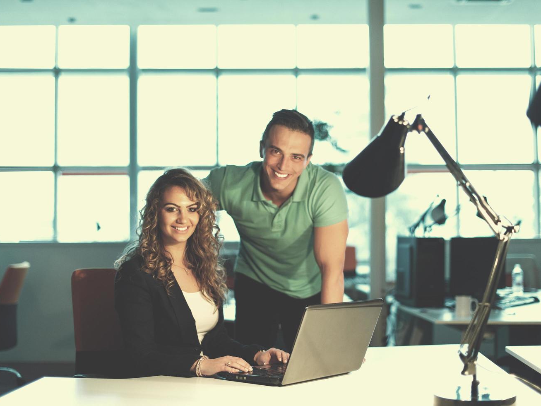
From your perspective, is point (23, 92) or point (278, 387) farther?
point (23, 92)

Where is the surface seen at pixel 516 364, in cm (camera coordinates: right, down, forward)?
(141, 93, 315)

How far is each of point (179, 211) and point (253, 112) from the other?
4.45m

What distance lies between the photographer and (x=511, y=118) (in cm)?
611

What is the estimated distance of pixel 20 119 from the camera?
616cm

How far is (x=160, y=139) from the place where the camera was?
614 centimetres

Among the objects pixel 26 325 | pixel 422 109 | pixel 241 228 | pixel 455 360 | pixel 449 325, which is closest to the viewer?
pixel 422 109

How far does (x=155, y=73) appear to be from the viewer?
20.2 feet

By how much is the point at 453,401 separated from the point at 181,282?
989 millimetres

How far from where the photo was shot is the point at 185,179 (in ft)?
6.31

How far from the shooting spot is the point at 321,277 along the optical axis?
2.25m

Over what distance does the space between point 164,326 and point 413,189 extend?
4704mm

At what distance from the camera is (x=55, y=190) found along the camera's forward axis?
239 inches

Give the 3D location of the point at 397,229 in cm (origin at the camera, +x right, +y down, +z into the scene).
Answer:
(139, 29, 599)

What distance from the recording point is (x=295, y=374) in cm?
136

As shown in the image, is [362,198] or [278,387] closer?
[278,387]

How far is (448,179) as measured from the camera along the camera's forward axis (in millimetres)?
6042

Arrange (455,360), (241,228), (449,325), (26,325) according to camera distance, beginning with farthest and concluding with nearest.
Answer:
(26,325), (449,325), (241,228), (455,360)

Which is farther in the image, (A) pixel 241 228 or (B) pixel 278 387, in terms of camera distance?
(A) pixel 241 228

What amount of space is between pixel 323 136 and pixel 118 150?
2328 millimetres

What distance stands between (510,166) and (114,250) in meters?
4.30

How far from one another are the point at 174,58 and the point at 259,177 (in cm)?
444

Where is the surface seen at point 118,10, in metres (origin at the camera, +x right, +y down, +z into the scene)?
(-1.58, -2.00, 5.77)
